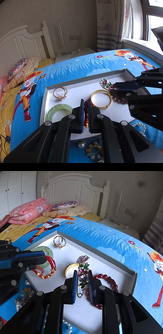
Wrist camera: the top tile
<question>In this picture, how far from the camera is the white tray seen at column 86, row 80, in centimetres?</question>
<answer>approx. 25cm</answer>
<question>Of the point at column 97, row 88 and the point at column 90, row 38, which is a longer way from the camera?</question>
<answer>the point at column 90, row 38</answer>
<question>whether the point at column 35, row 93 is farther from the viewer than the point at column 35, row 102
Reply YES or NO.</question>
<answer>YES</answer>
<question>Depth estimate for the point at column 32, row 82, please. (Unit: centimetres)</question>
<answer>approx. 33cm</answer>
